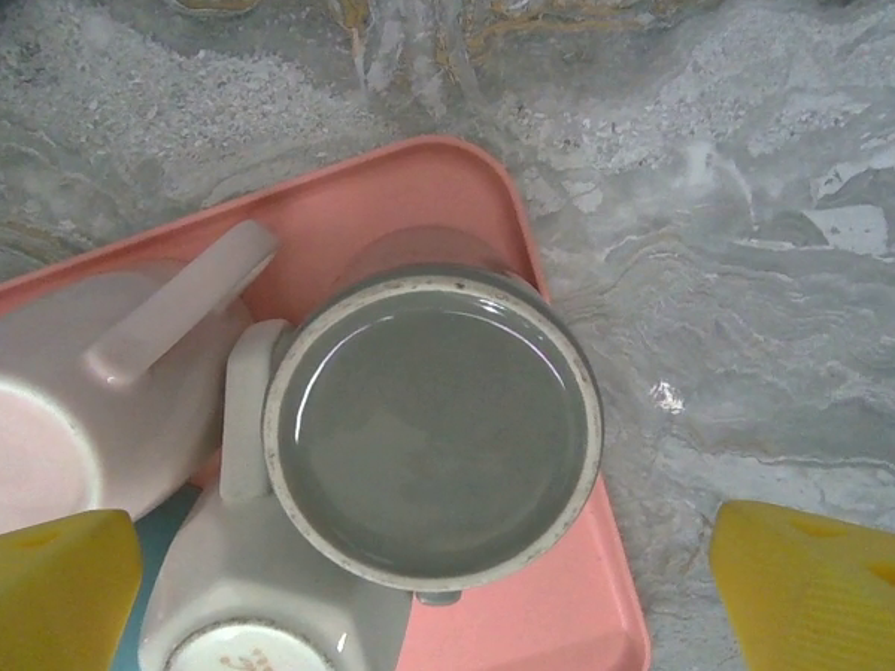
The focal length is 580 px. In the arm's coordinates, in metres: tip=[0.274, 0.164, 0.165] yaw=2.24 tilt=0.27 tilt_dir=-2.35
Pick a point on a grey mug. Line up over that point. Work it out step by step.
Grey mug: pixel (433, 433)
Going straight down, the gripper lands at: (430, 444)
Gap right in the picture ≈ 0.001 m
Gap up in the picture ≈ 0.003 m
Picture right, in the arm's axes = (cos(yaw), sin(yaw)) = (cos(2.24), sin(2.24)) = (-0.620, 0.784)
Picture up, in the arm's axes = (-sin(yaw), cos(yaw)) = (-0.784, -0.620)
Move = gap right · picture right + gap up · picture up = 0.001 · (-0.620, 0.784) + 0.003 · (-0.784, -0.620) = (-0.003, -0.001) m
Goal = tip + move = (0.274, 0.164) + (-0.003, -0.001) = (0.271, 0.163) m
Length of the move = √((-0.003)² + (-0.001)²) = 0.003 m
Lined up before the move (within 0.02 m)? 0.003 < 0.02, so yes
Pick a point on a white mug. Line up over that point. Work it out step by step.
White mug: pixel (240, 612)
Going straight down, the gripper lands at: (430, 444)
Gap right in the picture ≈ -0.047 m
Gap up in the picture ≈ -0.043 m
Picture right, in the arm's axes = (cos(yaw), sin(yaw)) = (cos(2.24), sin(2.24)) = (-0.620, 0.784)
Picture up, in the arm's axes = (-sin(yaw), cos(yaw)) = (-0.784, -0.620)
Move = gap right · picture right + gap up · picture up = -0.047 · (-0.620, 0.784) + (-0.043) · (-0.784, -0.620) = (0.063, -0.010) m
Goal = tip + move = (0.274, 0.164) + (0.063, -0.010) = (0.337, 0.154) m
Length of the move = √(0.063² + (-0.010)²) = 0.064 m
Lined up before the move (within 0.02 m)? 0.064 ≥ 0.02, so no
